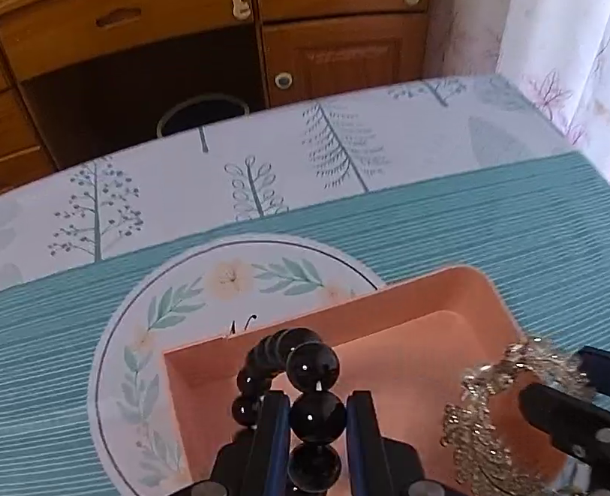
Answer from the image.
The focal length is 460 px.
Please identify which of the surface at (599,467) and the surface at (120,258) is nearest the camera. -> the surface at (599,467)
Please identify which of the surface at (551,232) and the surface at (119,389) is nearest the camera. -> the surface at (119,389)
Please identify which of the surface at (242,68) and the surface at (57,205) is nearest the camera. -> the surface at (57,205)
Quick one: depth of the surface at (28,488)? -> around 21.7 cm
Any idea how far the surface at (57,205) is from the surface at (599,467)? -> around 41.3 cm
